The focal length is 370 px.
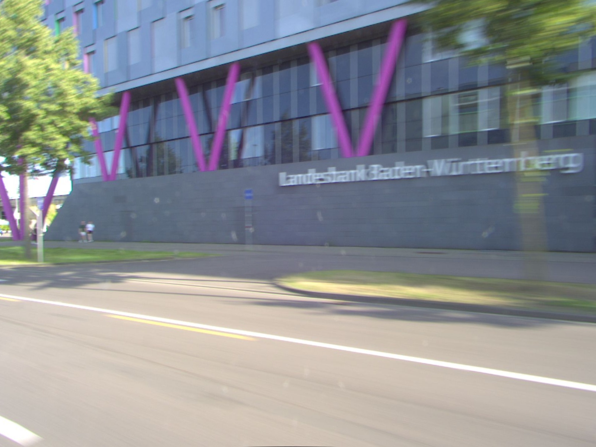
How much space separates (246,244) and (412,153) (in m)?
11.6

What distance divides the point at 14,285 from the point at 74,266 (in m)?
4.94

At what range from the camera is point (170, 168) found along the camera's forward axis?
29546 millimetres

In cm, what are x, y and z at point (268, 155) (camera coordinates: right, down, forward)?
(-202, -444, 2506)

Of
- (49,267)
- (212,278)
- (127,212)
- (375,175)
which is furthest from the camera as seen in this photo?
(127,212)

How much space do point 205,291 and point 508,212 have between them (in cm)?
1501

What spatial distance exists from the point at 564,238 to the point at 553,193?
6.45 ft

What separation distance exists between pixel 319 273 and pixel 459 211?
35.1 feet

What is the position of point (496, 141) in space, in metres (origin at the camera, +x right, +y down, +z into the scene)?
(9.94, -3.94, 18.71)

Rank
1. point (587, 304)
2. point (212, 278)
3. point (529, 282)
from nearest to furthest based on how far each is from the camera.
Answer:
point (587, 304)
point (529, 282)
point (212, 278)

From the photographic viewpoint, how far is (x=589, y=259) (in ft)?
45.3

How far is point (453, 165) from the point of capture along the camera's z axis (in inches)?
727

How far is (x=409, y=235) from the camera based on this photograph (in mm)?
19420

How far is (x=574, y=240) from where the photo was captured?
53.5 feet

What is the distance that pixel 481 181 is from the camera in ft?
58.8

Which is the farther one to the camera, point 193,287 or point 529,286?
point 193,287

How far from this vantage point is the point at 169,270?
12.8 meters

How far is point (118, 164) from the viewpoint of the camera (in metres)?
30.5

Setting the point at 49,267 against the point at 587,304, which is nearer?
the point at 587,304

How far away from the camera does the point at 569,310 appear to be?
6476 mm

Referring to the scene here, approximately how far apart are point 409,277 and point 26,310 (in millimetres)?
8938

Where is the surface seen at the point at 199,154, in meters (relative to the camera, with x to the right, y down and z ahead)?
(-7.05, -4.74, 26.09)

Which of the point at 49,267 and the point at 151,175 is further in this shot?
the point at 151,175
